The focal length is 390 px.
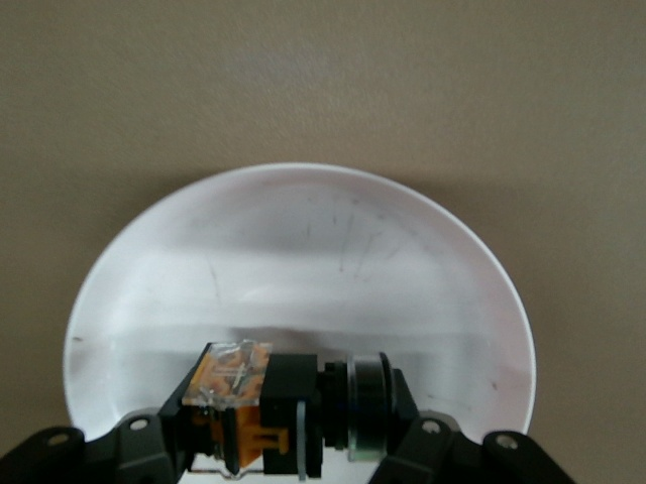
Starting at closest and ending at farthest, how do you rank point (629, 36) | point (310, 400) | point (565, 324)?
point (310, 400) → point (629, 36) → point (565, 324)

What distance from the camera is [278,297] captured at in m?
0.160

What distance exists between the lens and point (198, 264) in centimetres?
15.5

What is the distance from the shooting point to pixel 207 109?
146 millimetres

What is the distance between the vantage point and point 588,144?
14.9 cm

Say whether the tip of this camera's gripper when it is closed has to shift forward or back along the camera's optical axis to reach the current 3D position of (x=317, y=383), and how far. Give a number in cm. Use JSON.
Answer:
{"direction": "back", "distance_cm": 3.8}

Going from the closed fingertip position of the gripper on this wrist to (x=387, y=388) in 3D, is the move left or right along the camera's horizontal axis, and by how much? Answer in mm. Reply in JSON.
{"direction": "right", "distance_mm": 31}

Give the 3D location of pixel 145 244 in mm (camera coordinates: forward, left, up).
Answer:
(147, 68, 0)

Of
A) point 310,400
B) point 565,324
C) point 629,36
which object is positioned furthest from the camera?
point 565,324

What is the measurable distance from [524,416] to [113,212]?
18.3 cm

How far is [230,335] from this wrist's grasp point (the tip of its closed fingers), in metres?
0.036

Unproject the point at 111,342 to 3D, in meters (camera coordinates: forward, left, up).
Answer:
(0.159, 0.088, -0.040)

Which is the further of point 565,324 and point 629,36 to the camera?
point 565,324

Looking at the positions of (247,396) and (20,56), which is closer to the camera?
(247,396)

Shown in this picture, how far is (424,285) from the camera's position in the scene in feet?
0.514

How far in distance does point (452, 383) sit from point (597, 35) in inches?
5.72

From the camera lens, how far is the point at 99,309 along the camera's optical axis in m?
0.152

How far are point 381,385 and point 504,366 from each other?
64 millimetres

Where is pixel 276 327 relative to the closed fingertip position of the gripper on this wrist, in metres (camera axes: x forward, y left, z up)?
(0.000, 0.010, 0.025)

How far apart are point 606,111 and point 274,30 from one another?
12.8cm

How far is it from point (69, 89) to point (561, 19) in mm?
182

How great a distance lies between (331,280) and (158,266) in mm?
68

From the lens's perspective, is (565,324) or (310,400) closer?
(310,400)

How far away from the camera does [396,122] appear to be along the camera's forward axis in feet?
0.484

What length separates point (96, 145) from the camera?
15.0 cm

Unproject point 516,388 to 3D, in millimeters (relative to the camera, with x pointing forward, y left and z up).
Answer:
(157, -77, -59)

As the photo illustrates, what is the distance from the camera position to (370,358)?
138 mm
